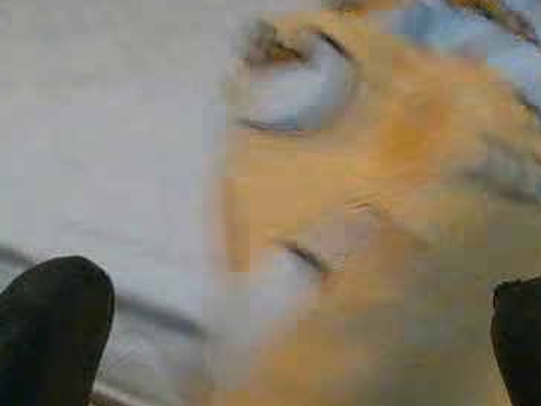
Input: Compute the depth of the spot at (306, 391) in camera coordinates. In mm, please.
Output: That's 240 mm.
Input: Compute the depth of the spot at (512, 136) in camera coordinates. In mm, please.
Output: That's 300 mm.
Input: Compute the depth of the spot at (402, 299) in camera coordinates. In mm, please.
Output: That's 244 mm.
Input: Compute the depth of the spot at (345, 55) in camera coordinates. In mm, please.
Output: That's 457 mm.
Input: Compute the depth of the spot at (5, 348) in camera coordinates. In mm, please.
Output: That's 69 mm.
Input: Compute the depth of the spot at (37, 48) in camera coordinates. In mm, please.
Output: That's 839 mm.
